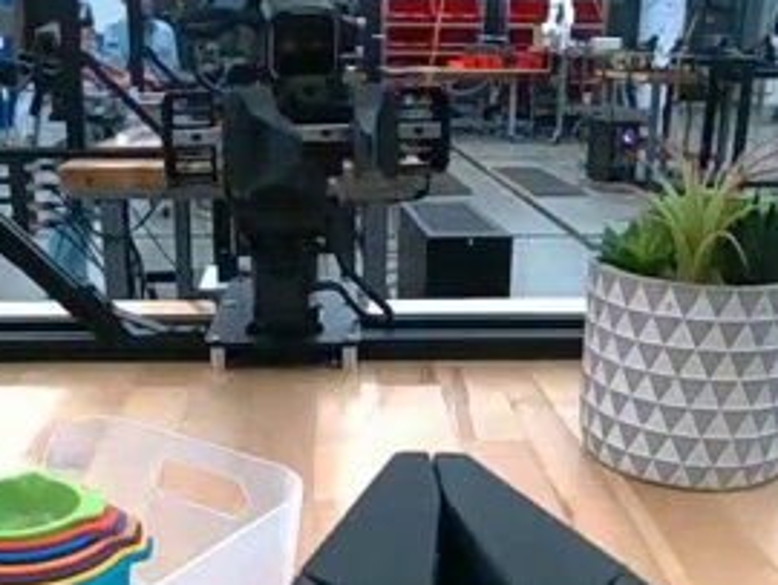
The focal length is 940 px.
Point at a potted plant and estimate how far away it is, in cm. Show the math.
Position in the image: (698, 283)
Endpoints: (678, 486), (715, 174)
Apparent span = √((715 - 678)² + (486 - 174)²) = 314 px
Real span ≈ 18.7 cm
Depth = focal length × real span / apparent span = 940 × 18.7 / 314 = 56.0 cm
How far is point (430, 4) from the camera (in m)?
4.947
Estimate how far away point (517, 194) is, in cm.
502.5
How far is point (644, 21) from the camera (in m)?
5.012
